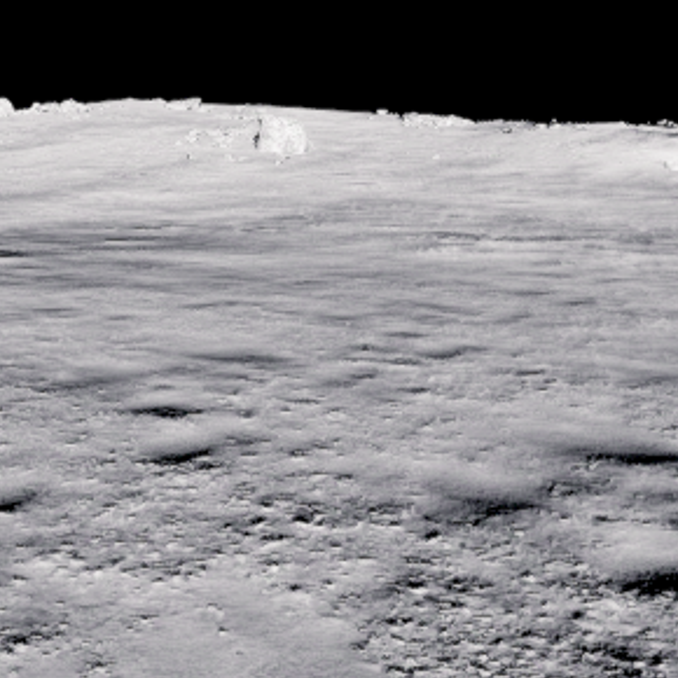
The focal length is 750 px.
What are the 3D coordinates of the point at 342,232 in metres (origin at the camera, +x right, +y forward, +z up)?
(0.07, 21.39, 3.15)

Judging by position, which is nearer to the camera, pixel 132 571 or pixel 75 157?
pixel 132 571

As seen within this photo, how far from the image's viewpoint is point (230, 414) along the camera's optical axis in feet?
22.1

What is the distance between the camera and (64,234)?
21.4 metres

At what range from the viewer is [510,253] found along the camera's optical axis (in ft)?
59.0

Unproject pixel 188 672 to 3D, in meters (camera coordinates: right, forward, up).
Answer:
(-0.66, 3.48, -1.38)

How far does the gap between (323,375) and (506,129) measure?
42.9 meters

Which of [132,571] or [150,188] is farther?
[150,188]

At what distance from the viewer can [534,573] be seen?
4.45m

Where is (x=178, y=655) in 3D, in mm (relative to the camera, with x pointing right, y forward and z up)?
(-727, 3579, -1358)

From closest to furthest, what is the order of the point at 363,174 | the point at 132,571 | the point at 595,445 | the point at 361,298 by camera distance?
the point at 132,571 → the point at 595,445 → the point at 361,298 → the point at 363,174

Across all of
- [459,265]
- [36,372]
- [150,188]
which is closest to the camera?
[36,372]

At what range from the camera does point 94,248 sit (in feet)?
59.3

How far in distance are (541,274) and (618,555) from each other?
1106cm

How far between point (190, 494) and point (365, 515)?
3.80 ft

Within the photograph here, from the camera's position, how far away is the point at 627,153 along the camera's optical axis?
39.7 metres

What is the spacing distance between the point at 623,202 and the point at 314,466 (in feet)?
88.2

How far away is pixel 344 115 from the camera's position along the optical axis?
2164 inches

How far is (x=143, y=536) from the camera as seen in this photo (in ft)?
15.1

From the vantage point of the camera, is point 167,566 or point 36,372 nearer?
point 167,566

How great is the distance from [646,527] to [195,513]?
277cm

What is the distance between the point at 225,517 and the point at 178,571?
0.66 metres

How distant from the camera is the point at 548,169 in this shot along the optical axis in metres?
37.8
